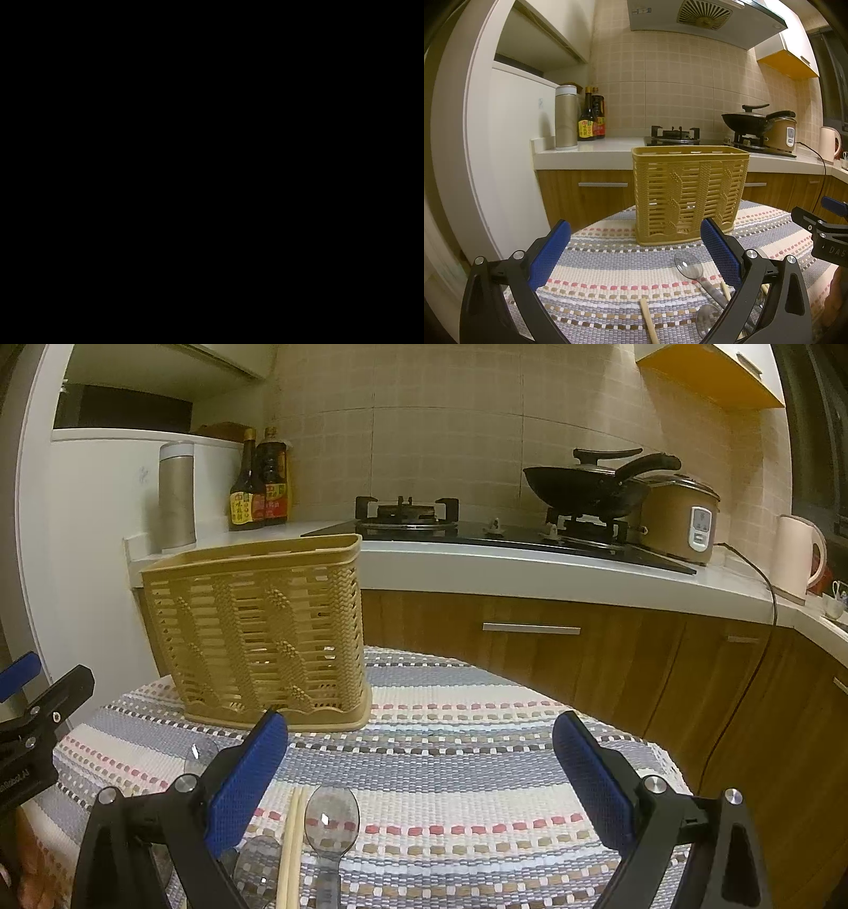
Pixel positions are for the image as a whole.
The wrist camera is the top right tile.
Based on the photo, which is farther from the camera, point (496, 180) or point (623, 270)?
point (496, 180)

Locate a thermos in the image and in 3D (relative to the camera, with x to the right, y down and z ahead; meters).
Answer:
[566, 116], at (-0.206, -0.175, 0.429)

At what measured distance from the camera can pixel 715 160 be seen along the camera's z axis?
0.656 ft

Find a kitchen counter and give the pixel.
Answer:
[588,156]

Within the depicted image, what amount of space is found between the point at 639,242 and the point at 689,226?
0.269 feet

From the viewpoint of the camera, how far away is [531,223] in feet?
1.33

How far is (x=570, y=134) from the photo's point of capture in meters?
0.45

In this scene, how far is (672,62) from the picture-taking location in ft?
2.70

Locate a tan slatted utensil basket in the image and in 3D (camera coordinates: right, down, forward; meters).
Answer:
(689,195), at (0.073, 0.028, 0.215)

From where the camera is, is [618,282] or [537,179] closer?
[618,282]

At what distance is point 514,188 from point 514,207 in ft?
0.16

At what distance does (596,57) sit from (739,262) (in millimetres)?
1142

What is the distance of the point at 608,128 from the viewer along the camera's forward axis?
96.0cm

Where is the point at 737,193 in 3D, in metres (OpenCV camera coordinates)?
(0.165, 0.028, 0.228)

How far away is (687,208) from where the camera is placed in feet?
0.73

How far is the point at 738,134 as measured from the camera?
68.9cm

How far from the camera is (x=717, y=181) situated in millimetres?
212

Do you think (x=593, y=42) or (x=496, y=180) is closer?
(x=496, y=180)

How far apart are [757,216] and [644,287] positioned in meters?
0.28

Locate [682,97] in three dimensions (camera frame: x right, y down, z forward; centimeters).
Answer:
(28.6, -48.3, 89.1)
